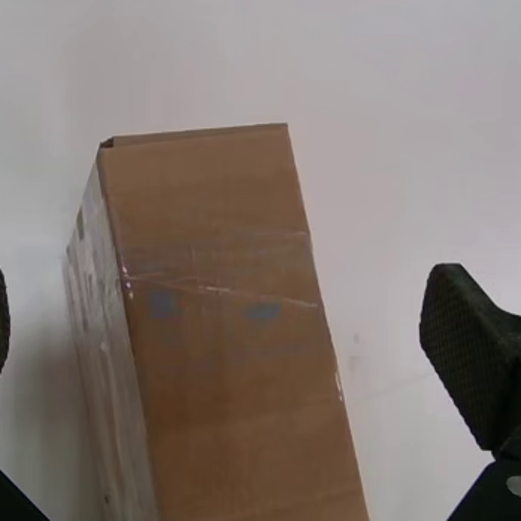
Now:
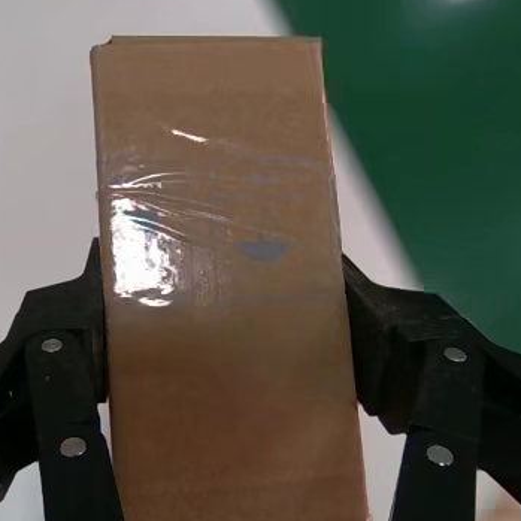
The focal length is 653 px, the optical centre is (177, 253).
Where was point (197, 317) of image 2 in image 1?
moved
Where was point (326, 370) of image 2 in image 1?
moved
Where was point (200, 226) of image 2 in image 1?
moved
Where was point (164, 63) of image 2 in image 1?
moved
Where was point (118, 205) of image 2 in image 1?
moved
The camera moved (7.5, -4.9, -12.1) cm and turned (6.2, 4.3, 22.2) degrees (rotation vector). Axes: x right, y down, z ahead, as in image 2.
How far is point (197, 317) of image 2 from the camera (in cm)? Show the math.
Match in image 1: it moved, so can't triangulate
Depth by eye ≈ 14.0 cm
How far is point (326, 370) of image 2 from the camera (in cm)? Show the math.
Match in image 1: it moved, so can't triangulate
Depth by eye ≈ 14.0 cm
